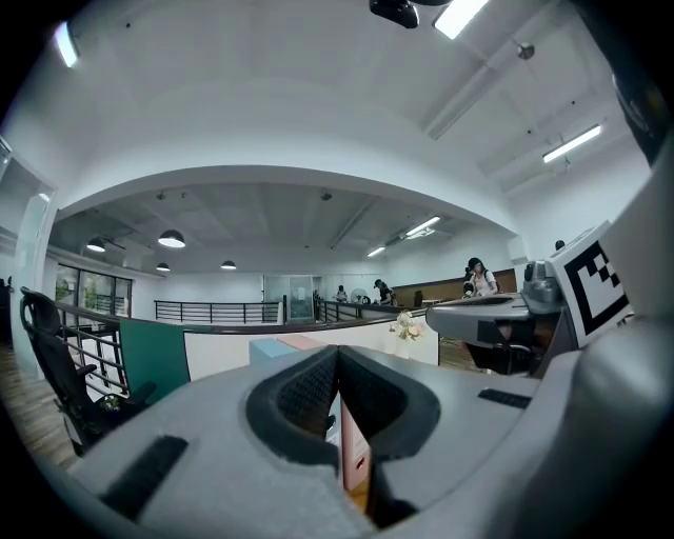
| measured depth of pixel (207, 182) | 1.053 m. |
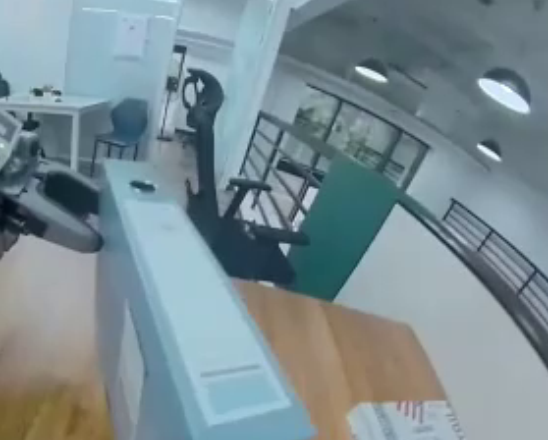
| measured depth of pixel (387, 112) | 6.234 m. |
